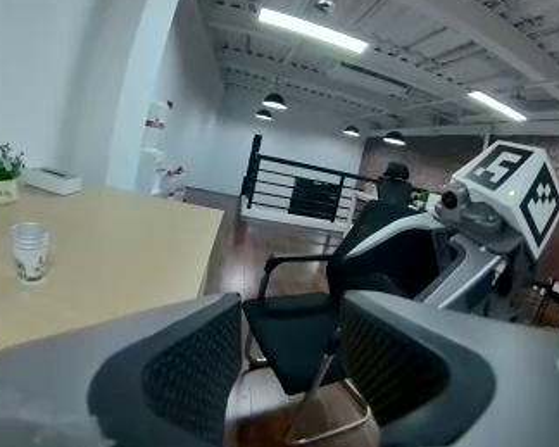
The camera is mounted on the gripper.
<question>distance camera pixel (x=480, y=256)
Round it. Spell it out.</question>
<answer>eighteen centimetres</answer>
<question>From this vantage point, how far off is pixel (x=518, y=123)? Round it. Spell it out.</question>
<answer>three hundred forty-six centimetres</answer>
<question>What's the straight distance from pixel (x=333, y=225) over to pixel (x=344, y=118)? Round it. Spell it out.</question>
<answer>one hundred ninety-five centimetres</answer>
